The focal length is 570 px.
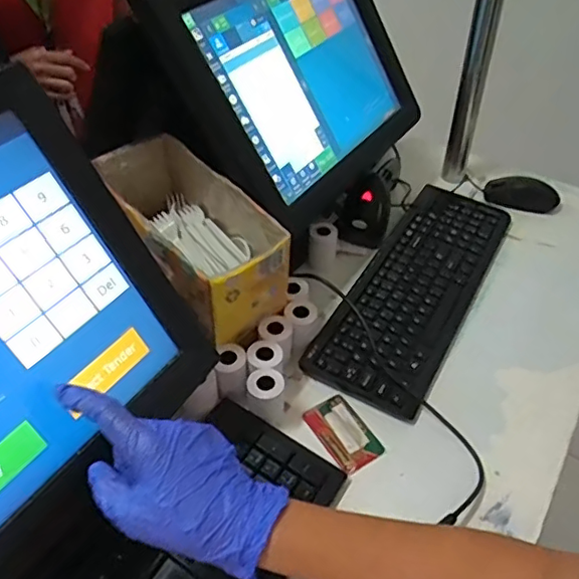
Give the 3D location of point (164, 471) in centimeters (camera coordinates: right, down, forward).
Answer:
(-8.0, 11.7, 36.5)

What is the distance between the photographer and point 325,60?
732 millimetres

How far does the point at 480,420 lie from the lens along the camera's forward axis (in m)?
0.61

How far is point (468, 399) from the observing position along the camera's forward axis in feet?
2.05

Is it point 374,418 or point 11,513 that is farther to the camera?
point 374,418

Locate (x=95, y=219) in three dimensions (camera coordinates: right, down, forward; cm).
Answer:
(-15.6, -5.6, 46.0)

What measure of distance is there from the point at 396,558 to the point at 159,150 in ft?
1.75

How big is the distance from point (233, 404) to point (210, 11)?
41.9 cm

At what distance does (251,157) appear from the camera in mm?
622

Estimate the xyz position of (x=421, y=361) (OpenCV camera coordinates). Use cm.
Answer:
(15.2, 8.2, 65.4)

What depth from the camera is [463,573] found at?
1.162 feet

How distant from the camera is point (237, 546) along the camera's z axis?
0.36 m

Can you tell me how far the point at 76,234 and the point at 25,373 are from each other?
0.11m

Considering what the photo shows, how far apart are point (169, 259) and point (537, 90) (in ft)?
2.81

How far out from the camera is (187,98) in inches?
23.38

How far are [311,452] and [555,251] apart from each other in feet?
1.66

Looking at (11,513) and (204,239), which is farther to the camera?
(204,239)

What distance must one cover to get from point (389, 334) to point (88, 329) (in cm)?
36.3

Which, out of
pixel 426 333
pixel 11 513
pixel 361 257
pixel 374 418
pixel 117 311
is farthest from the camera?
pixel 361 257

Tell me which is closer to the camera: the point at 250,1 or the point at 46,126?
the point at 46,126

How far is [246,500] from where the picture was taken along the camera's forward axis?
0.37 m

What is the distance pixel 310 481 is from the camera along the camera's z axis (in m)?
0.55

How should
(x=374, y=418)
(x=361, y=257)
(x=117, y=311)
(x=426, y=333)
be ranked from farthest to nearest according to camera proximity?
1. (x=361, y=257)
2. (x=426, y=333)
3. (x=374, y=418)
4. (x=117, y=311)
